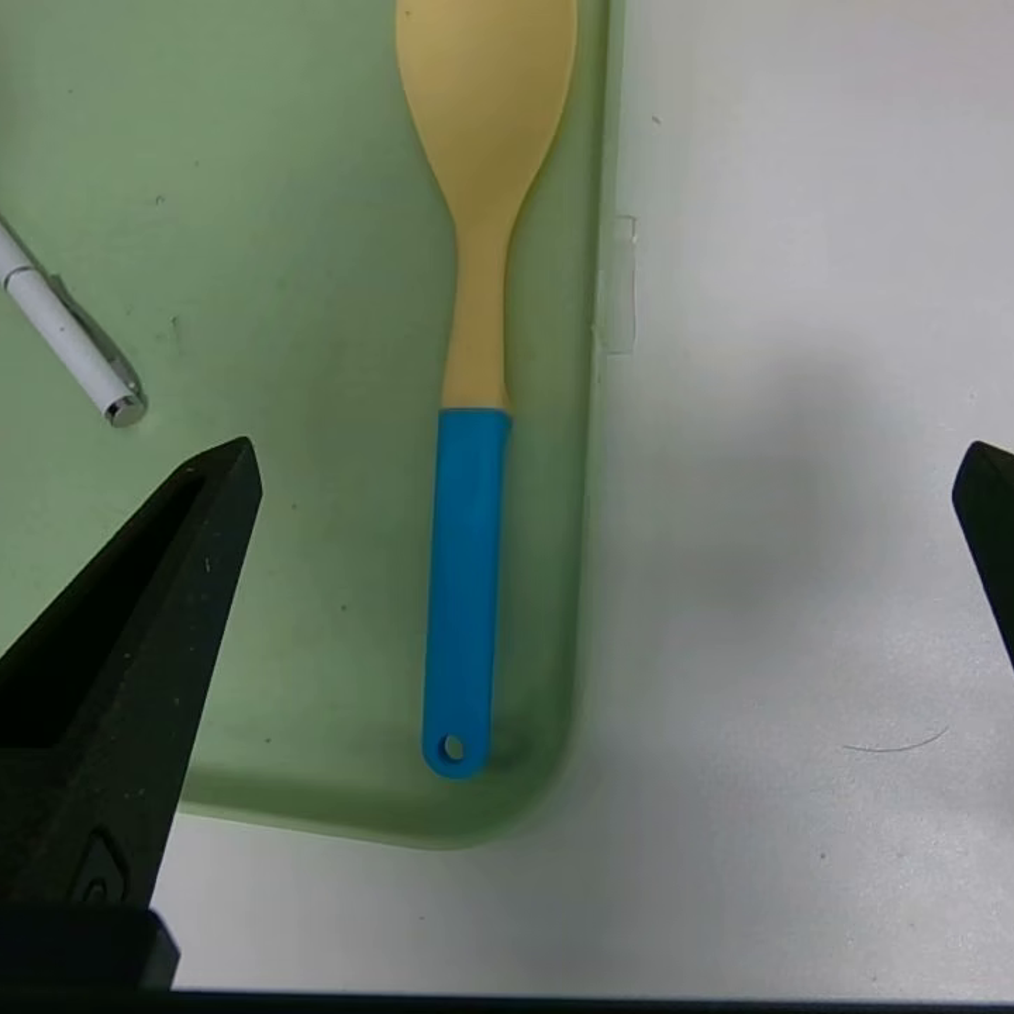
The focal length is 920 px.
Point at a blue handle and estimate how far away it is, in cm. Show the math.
Position in the image: (476, 427)
Opposite edges: (452, 778), (474, 408)
Apparent span = √((474 − 452)² + (778 − 408)²) = 371 px
True span ≈ 7.8 cm
Depth = focal length × true span ÷ apparent span = 920 × 7.8 ÷ 371 = 19.3 cm
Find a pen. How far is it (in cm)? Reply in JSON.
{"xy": [0, 251], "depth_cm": 22.8}
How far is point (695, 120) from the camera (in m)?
0.202
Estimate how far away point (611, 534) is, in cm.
20.4
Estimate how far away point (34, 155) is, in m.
0.235
